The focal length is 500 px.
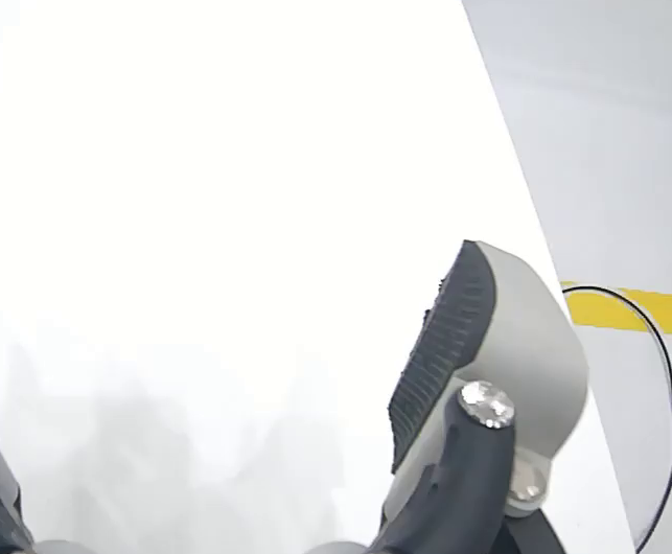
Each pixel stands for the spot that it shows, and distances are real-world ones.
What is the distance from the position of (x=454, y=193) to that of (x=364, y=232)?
6.4 centimetres

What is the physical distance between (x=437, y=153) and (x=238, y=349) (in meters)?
0.17

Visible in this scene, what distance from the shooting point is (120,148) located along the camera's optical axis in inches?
9.01

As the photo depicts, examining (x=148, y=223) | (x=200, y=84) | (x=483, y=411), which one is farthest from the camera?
(x=200, y=84)

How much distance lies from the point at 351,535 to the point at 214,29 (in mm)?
269

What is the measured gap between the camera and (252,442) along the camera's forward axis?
0.19 meters

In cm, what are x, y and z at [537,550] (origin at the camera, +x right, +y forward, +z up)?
(3.1, 8.9, -4.3)

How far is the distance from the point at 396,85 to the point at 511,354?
10.24 inches

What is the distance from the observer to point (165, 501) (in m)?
0.17

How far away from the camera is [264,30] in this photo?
0.30m

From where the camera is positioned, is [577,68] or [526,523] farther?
[577,68]

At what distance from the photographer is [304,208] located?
0.25 metres

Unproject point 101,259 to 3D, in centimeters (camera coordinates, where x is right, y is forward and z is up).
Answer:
(-9.9, 20.2, 0.4)

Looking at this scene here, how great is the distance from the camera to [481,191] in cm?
29.6

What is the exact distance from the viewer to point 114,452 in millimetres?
175

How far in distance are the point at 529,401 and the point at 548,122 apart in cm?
149.5

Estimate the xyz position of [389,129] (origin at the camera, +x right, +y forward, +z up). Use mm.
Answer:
(31, 296, 82)

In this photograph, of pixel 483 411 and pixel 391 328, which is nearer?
pixel 483 411

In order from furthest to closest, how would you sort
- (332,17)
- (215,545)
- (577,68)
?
(577,68) → (332,17) → (215,545)

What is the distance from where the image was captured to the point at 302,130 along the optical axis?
0.899 feet

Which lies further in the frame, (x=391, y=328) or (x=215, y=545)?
(x=391, y=328)

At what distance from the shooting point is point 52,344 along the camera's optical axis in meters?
0.18

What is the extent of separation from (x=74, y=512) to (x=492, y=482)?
14.6 cm
